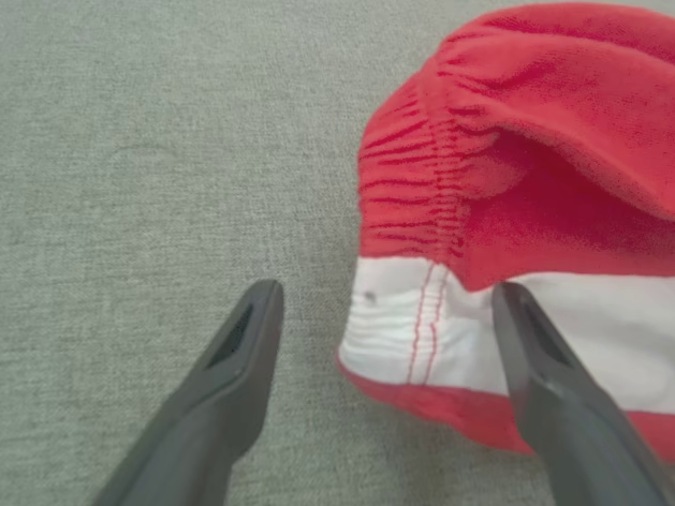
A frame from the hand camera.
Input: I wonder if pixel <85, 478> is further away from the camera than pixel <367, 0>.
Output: No
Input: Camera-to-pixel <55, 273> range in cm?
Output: 15
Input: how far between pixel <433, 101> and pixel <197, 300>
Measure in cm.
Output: 8
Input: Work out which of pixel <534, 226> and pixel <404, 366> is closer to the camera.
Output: pixel <404, 366>
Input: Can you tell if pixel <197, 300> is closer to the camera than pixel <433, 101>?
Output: No
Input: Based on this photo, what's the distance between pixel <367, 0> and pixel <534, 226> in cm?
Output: 22
